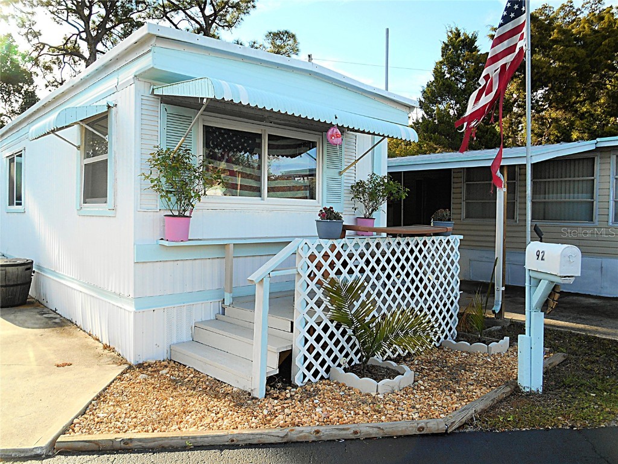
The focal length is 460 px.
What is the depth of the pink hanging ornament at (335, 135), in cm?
429.4
